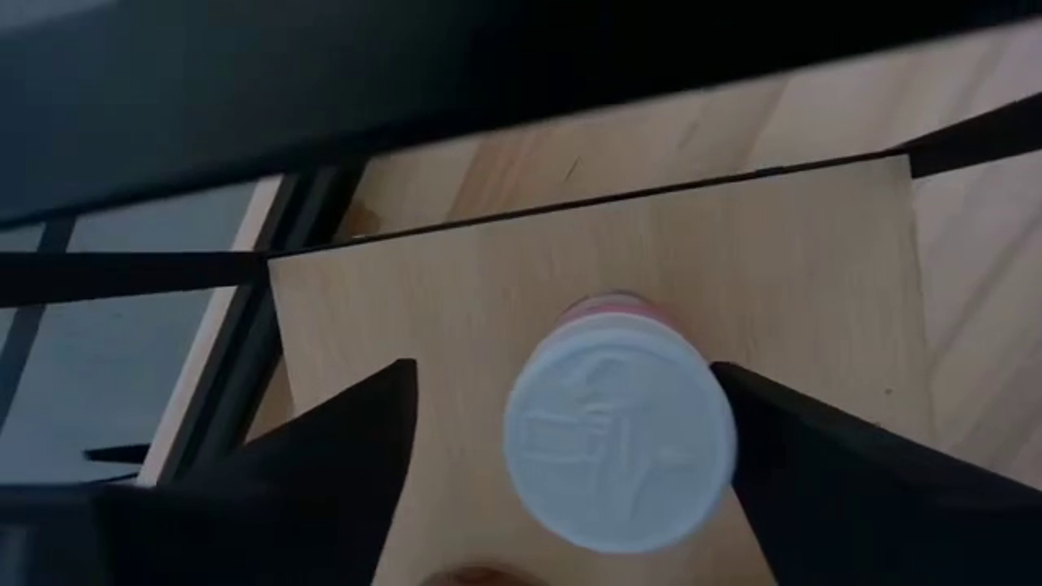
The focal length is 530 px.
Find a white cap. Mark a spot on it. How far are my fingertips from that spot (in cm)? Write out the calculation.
Where the fingertips would meet: at (573, 389), depth: about 11.0 cm
White cap: at (621, 448), depth: about 8.6 cm
Ahead = object depth - fingertip depth = 8.6 - 11.0 = -2.4 cm
Right of the fingertips: about 0.6 cm
Down from the fingertips: about 0.6 cm
Total distance = sqrt(ahead^2 + right^2 + down^2) = sqrt((-2.4)^2 + 0.6^2 + 0.6^2) = 2.5 cm
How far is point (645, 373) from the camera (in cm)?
8.5
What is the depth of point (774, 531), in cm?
8.6
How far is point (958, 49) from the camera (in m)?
0.175
